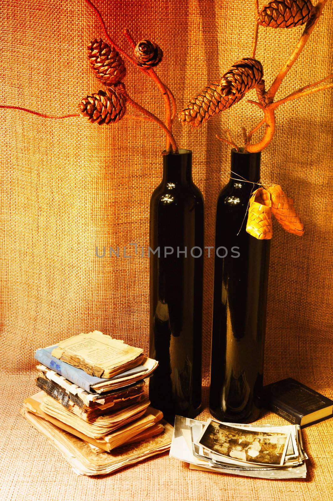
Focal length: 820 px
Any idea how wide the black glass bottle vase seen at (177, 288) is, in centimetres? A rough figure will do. I'd estimate 7 centimetres.
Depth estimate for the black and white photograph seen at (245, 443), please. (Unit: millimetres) Looks like 1072 millimetres.
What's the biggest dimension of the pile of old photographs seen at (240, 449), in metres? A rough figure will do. Somewhere around 0.18 metres.
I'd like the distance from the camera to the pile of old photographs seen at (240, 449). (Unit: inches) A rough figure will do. 42 inches or so.
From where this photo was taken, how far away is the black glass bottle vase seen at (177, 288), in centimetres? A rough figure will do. 110 centimetres.
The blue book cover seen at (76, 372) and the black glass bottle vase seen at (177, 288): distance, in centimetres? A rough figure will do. Roughly 17 centimetres.
